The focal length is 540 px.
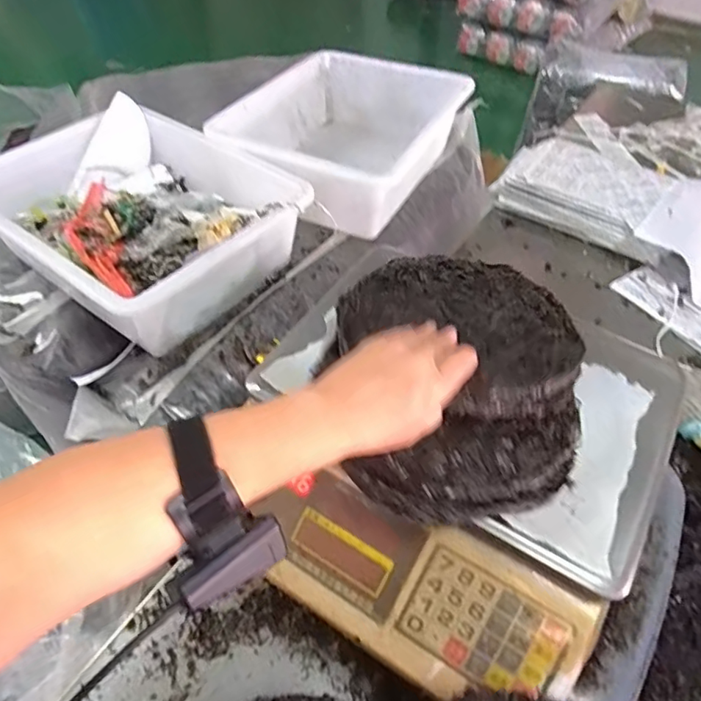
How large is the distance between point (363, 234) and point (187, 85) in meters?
1.076

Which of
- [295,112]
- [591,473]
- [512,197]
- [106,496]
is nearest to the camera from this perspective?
[106,496]

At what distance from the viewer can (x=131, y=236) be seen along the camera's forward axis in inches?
26.51

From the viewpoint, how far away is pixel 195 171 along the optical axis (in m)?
0.767

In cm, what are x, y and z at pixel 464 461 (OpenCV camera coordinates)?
(7.9, 7.6, 37.7)

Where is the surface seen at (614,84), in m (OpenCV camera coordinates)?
(0.751, -0.755, 1.548)

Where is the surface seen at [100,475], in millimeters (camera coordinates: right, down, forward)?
(-128, 64, 279)

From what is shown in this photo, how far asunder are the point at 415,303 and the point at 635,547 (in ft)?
0.813

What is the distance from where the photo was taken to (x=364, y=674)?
55.9cm

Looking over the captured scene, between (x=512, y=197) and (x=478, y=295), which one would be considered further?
(x=512, y=197)

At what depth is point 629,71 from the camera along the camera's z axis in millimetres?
1532

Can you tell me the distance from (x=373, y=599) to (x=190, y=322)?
1.138 feet

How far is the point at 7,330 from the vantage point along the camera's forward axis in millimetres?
636

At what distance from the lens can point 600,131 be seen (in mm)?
1337

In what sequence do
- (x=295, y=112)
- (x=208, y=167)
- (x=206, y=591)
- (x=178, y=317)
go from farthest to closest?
(x=295, y=112) → (x=208, y=167) → (x=178, y=317) → (x=206, y=591)

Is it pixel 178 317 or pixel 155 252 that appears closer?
pixel 178 317

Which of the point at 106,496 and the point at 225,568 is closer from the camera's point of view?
the point at 106,496

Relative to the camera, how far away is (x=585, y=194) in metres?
1.040

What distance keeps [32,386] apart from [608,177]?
1059mm

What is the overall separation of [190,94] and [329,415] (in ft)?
4.849

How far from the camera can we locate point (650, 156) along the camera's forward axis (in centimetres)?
126.5

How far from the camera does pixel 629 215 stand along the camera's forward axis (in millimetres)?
1008

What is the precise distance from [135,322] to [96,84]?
1307 millimetres
